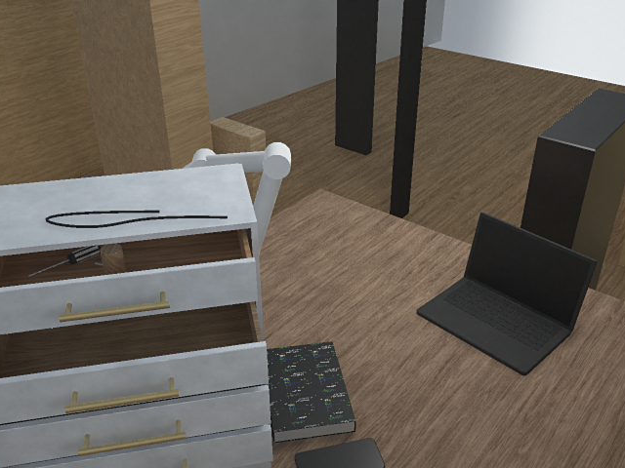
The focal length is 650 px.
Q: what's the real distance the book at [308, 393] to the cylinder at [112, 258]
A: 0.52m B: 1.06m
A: A
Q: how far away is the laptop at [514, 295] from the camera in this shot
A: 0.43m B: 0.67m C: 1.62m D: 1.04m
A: C
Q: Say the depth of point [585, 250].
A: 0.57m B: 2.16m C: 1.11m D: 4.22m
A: B
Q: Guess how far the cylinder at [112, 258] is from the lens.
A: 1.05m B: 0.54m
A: A
